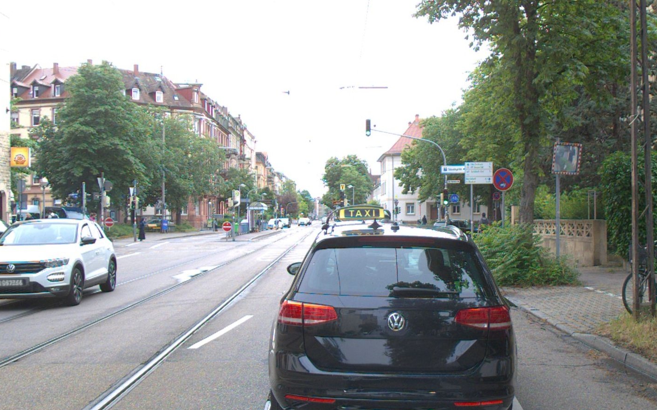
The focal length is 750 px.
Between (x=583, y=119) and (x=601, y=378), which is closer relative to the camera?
(x=601, y=378)

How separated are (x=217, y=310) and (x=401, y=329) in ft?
27.3

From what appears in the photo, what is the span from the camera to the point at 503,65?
18480 millimetres

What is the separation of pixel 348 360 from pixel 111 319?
7.77 m

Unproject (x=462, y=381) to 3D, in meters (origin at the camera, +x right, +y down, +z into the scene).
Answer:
(0.84, 1.05, 4.61)

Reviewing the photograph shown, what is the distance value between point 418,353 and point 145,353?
4706 mm

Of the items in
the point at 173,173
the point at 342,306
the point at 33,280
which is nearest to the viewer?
the point at 342,306

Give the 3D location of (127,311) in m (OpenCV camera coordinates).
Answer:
(-3.31, 1.68, 12.54)

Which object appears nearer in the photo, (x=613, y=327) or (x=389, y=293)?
(x=389, y=293)

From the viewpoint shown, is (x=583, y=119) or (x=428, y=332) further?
(x=583, y=119)

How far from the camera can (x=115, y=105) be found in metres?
60.9

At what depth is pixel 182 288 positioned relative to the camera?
1672 centimetres

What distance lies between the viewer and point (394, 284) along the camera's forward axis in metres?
4.72

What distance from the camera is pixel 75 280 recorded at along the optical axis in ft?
45.2

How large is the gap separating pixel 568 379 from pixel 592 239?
1713 centimetres

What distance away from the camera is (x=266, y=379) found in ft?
23.8

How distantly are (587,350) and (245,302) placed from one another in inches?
260

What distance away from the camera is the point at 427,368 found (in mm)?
4588

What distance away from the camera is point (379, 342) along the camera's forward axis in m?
4.66

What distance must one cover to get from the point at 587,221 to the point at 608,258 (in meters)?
1.45

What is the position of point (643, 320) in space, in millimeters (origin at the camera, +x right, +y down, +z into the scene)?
(4082, 1427, 9476)

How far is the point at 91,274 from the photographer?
14.6 metres

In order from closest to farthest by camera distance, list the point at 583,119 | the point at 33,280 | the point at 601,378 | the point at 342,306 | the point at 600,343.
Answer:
the point at 342,306 → the point at 601,378 → the point at 600,343 → the point at 33,280 → the point at 583,119
